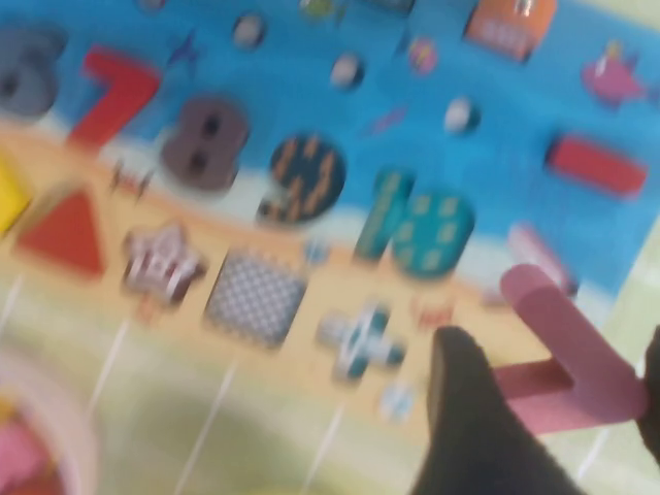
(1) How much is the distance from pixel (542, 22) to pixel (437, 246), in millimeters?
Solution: It comes to 89 millimeters.
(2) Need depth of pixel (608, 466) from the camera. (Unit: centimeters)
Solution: Its depth is about 24.8 centimeters.
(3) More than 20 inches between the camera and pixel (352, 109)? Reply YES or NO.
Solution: NO.
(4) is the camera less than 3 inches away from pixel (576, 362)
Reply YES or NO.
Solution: NO.
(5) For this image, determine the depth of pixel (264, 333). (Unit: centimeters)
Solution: About 25.2 centimeters from the camera.
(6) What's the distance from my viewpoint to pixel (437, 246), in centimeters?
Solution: Maybe 24.0 centimeters.
